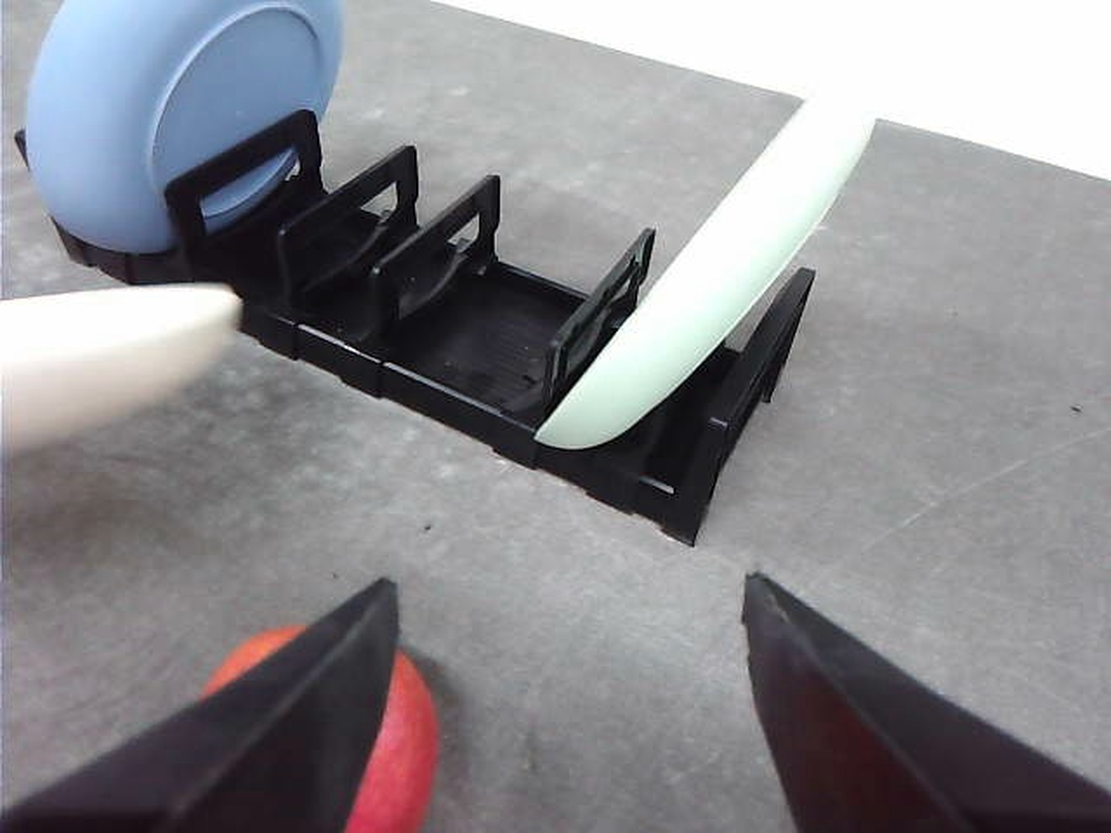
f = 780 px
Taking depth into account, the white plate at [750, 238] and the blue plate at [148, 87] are 26.9 cm apart.
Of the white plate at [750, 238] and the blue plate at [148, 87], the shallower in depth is the white plate.
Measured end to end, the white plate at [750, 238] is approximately 14.8 cm.
